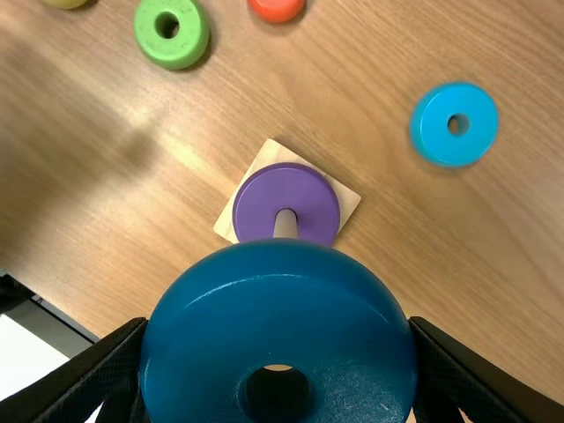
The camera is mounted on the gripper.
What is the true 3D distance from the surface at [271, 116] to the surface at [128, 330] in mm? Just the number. 217
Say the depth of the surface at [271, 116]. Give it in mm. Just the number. 267
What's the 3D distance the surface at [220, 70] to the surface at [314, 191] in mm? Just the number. 119
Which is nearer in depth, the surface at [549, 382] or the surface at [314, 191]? surface at [314, 191]
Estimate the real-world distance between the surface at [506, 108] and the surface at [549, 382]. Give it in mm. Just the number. 248
